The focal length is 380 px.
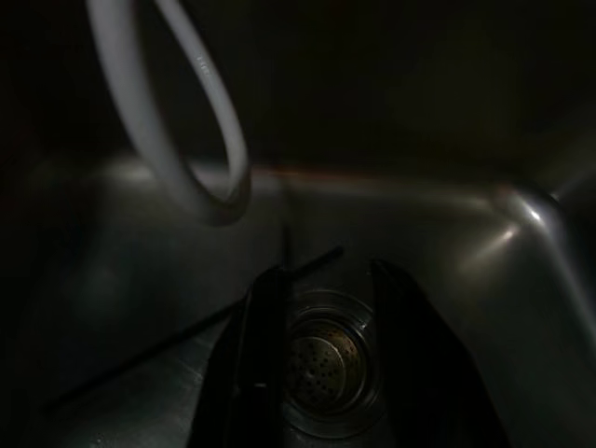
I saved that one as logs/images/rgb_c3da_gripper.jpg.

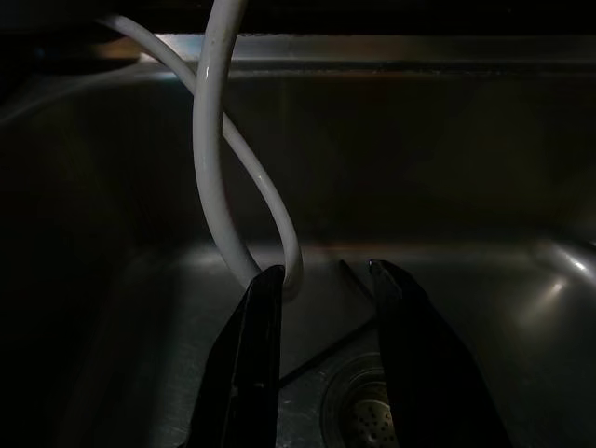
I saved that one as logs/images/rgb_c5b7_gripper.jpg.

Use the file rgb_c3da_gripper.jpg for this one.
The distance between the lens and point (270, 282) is 3.5 inches.
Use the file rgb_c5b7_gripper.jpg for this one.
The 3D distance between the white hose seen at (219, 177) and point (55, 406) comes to 8.9 inches.
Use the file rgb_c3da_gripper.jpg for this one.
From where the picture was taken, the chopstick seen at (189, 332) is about 9.5 inches away.
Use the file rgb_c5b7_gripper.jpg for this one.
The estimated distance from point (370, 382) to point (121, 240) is 9.0 inches.
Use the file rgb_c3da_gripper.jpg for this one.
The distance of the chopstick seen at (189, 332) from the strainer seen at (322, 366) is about 3.6 inches.
